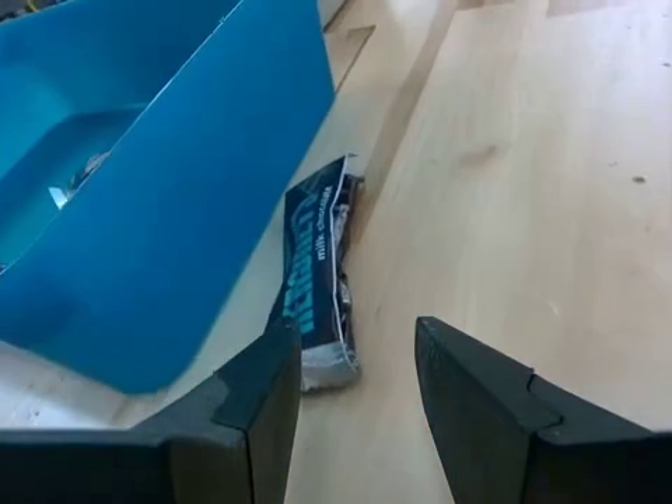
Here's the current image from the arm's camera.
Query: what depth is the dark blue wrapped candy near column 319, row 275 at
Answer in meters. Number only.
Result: 0.132
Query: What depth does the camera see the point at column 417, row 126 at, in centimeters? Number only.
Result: 18.7
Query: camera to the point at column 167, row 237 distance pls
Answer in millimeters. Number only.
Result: 129
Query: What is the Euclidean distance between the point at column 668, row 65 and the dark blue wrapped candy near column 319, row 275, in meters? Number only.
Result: 0.145
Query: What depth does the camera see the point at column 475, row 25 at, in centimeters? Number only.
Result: 22.3
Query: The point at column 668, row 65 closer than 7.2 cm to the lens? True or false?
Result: False.
